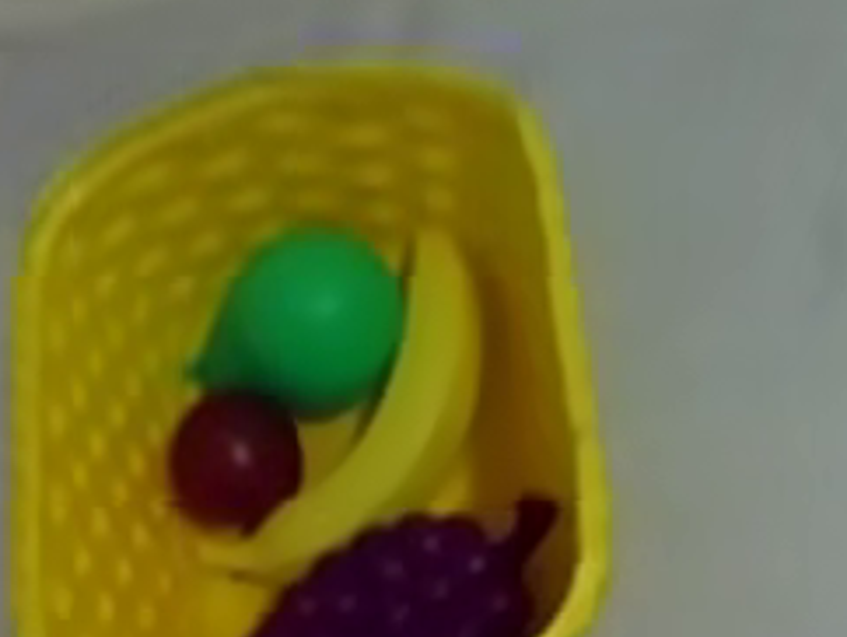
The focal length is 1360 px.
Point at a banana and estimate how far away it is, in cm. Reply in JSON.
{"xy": [418, 393], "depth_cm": 47.7}
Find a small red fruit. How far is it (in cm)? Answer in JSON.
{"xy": [236, 460], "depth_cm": 47.0}
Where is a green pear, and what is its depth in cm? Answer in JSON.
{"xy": [306, 316], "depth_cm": 48.0}
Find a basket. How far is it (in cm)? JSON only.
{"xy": [103, 271], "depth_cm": 46.3}
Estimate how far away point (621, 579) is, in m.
0.49
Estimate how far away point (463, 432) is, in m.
0.48
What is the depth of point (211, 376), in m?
0.50
